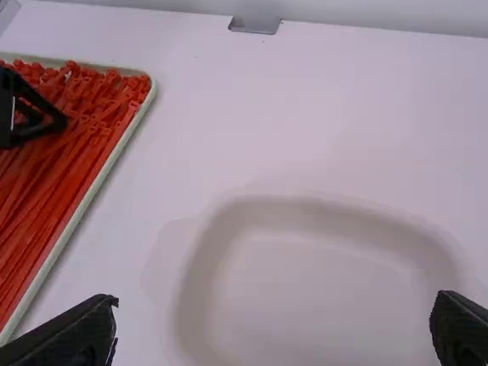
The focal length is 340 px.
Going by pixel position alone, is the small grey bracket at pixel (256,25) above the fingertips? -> yes
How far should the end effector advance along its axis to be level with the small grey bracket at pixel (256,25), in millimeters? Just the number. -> 411
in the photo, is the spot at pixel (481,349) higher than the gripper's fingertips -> no
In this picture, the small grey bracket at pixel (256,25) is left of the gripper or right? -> left
